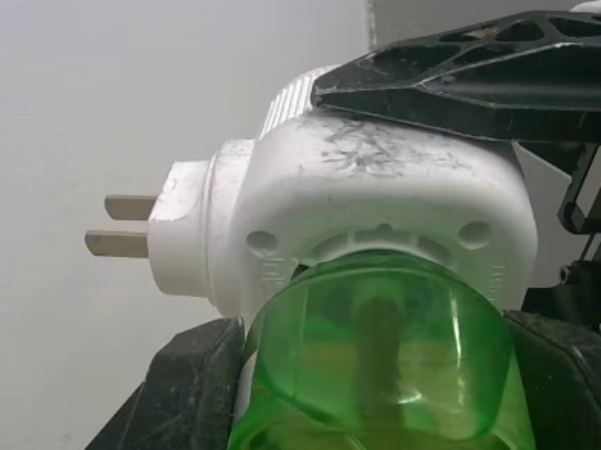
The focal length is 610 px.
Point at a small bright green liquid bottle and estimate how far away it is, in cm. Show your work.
Position in the image: (383, 444)
Edges: (237, 404), (525, 404)
Span in the image = 525 - 237 = 288 px
True span ~ 3.7 cm
Depth = focal length * true span / span in the image = 610 * 3.7 / 288 = 7.8 cm
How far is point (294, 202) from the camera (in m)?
0.089
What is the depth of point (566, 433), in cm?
7.2
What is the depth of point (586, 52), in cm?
9.5
